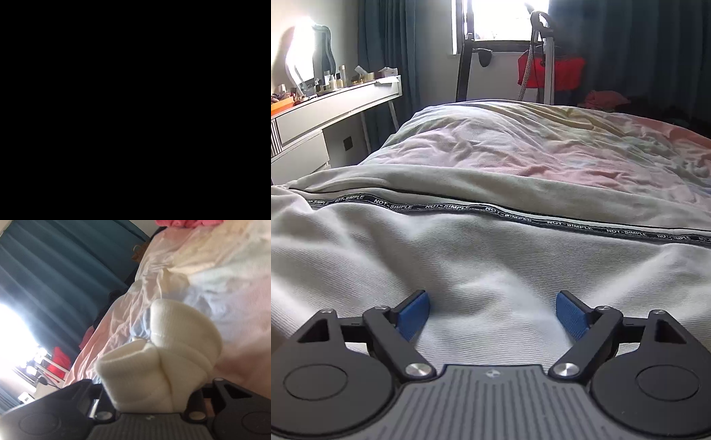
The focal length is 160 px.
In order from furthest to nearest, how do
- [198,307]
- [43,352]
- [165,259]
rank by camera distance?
[43,352] → [165,259] → [198,307]

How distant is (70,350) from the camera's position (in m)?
1.678

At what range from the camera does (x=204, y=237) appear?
0.422 m

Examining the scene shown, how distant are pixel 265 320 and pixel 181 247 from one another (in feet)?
1.632

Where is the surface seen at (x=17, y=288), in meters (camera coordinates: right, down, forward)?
(-1.398, -0.486, 1.447)

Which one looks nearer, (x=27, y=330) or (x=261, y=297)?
(x=261, y=297)

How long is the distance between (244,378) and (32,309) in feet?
6.331

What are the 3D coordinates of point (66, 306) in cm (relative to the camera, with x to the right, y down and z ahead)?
(-76.7, -25.5, 165.1)

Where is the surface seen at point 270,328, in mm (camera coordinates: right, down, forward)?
(127, -2, 112)

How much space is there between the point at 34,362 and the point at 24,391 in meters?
0.996

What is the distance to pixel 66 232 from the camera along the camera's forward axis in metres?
1.553

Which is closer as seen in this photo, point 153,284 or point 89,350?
point 153,284

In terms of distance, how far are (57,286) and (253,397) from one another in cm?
188.0

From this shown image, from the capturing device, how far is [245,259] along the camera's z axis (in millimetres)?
202

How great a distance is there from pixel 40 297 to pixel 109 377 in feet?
6.132

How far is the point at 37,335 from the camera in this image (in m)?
1.573

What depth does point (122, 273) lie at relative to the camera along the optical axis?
179.1cm

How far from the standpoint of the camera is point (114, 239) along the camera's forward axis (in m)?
1.726

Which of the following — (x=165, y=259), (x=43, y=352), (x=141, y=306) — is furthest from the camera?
(x=43, y=352)

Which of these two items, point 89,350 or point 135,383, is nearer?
point 135,383

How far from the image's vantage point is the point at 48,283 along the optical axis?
156.3cm

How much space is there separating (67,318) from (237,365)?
1.769 m

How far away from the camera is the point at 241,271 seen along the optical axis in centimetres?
20.2
